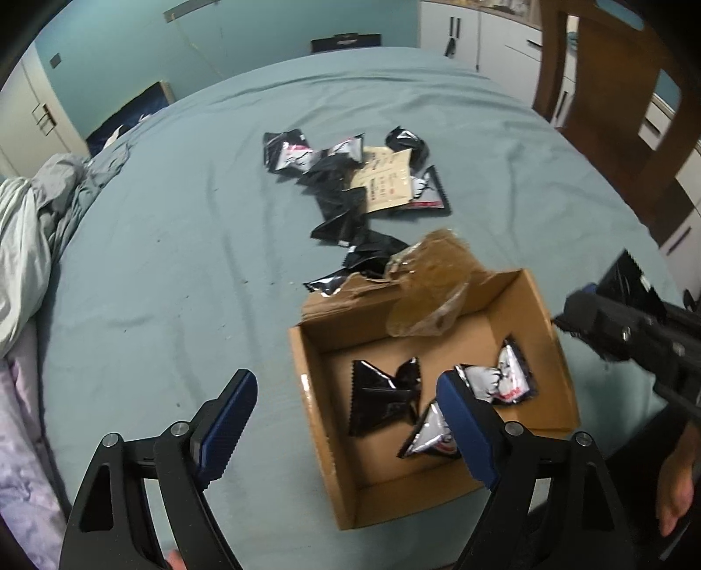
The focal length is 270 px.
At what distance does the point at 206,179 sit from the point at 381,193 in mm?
268

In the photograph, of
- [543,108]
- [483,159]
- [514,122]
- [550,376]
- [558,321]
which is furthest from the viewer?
[543,108]

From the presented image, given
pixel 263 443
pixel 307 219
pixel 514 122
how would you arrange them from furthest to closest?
pixel 514 122 → pixel 307 219 → pixel 263 443

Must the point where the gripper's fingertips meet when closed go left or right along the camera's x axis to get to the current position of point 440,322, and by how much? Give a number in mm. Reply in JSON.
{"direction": "right", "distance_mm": 63}

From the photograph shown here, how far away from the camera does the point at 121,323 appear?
0.25m

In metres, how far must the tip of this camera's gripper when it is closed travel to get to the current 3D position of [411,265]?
0.07

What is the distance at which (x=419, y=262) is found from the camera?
15.7cm

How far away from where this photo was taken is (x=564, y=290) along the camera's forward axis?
233 millimetres

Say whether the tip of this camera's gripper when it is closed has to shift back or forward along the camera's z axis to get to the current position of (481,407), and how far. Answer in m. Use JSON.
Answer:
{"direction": "back", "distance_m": 0.048}

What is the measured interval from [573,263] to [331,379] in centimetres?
31.1

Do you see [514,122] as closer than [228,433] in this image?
No

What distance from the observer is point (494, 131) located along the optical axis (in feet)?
1.16

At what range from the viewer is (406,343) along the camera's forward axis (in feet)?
0.75

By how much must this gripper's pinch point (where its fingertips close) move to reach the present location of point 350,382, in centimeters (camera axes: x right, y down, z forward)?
(0.2, 3.4, 8.8)

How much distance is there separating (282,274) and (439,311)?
0.16 meters

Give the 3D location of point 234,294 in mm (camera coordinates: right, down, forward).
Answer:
(-113, -4, 254)

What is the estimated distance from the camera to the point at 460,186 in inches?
11.75

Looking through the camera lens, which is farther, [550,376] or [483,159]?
[483,159]

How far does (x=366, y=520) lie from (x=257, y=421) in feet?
0.41

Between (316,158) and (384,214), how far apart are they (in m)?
0.12

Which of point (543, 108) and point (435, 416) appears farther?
point (543, 108)

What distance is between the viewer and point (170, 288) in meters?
0.26

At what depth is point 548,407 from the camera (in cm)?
15.3

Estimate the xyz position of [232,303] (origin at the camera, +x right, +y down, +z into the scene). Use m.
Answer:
(-0.113, 0.004, 0.250)

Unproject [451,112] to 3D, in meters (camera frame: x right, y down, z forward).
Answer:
(0.190, -0.341, 0.383)

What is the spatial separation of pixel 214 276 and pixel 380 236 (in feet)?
0.58

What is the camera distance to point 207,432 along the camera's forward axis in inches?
2.74
